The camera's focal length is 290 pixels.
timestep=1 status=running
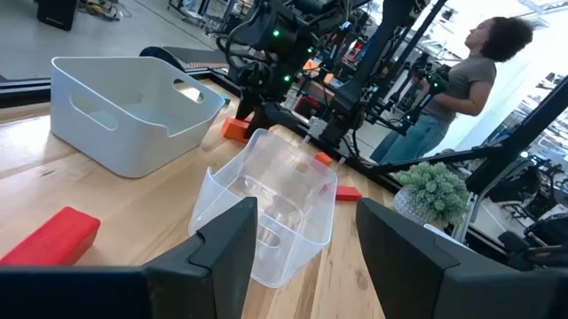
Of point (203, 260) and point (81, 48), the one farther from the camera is point (81, 48).
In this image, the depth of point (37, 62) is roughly 1935 mm.
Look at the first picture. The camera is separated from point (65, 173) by 289 mm.
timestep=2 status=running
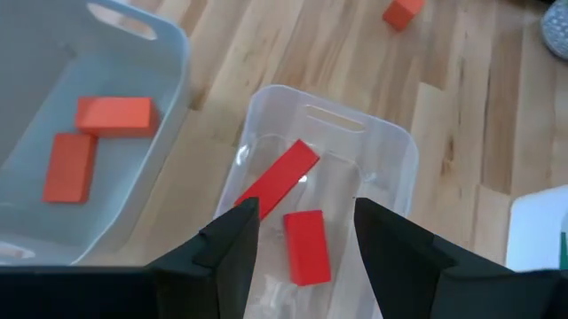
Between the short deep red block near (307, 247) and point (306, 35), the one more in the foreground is the short deep red block near (307, 247).
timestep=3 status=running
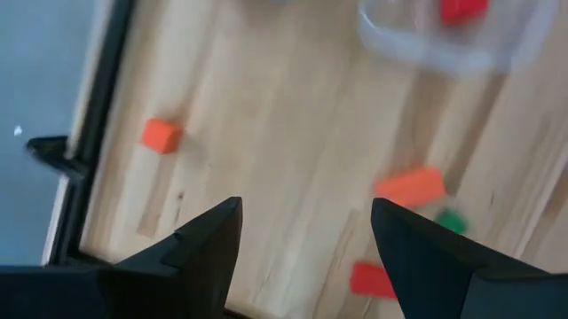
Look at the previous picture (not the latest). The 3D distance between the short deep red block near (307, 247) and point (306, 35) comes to 242 mm.
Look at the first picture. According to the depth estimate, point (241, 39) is 462 mm from the camera.
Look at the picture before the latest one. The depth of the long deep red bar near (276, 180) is 269 mm.
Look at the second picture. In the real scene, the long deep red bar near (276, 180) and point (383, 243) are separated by 189 mm, point to point.
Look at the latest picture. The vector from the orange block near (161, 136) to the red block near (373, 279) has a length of 285 mm.
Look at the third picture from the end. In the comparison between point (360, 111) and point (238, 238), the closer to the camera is point (238, 238).
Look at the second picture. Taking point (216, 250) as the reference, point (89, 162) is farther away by 191 mm.
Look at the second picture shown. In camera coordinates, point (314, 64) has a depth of 332 mm.
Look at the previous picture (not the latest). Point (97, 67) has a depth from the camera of 287 mm.
